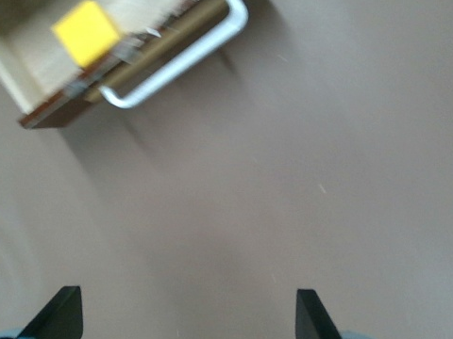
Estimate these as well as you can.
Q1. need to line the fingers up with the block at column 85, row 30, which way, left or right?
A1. left

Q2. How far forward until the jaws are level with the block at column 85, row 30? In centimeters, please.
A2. 21.9

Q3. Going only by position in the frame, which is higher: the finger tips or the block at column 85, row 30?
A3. the block at column 85, row 30

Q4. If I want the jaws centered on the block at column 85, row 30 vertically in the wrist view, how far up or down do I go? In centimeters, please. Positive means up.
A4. +17.0

